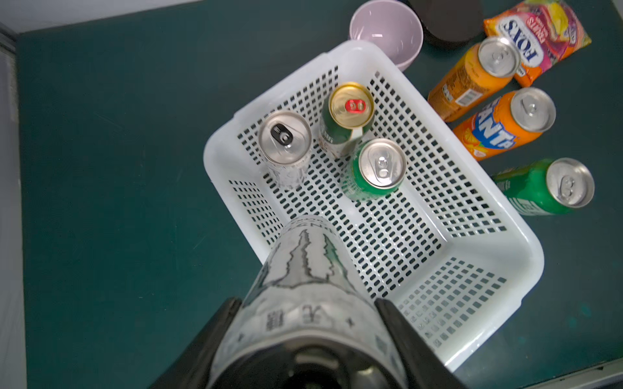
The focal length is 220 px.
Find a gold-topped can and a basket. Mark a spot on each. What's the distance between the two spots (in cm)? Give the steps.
Gold-topped can: at (347, 116), depth ≈ 25.1 cm
Basket: at (446, 252), depth ≈ 33.7 cm
Difference across the image ≈ 24.0 cm
Depth difference = 33.7 - 25.1 = 8.6 cm
Total distance = √(difference across the image² + depth difference²) = √(24.0² + 8.6²) = 25.5 cm
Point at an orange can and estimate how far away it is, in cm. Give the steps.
Location: (518, 116)
Opposite edges: (494, 100), (517, 146)
Apparent size = √((517 - 494)² + (146 - 100)²) = 51 px
Real size ≈ 6.1 cm
Depth = focal length × real size / apparent size = 220 × 6.1 / 51 = 26.3 cm
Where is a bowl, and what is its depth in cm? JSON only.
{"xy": [386, 23], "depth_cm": 35.2}
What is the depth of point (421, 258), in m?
0.336
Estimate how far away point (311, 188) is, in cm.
35.6
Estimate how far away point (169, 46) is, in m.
0.394
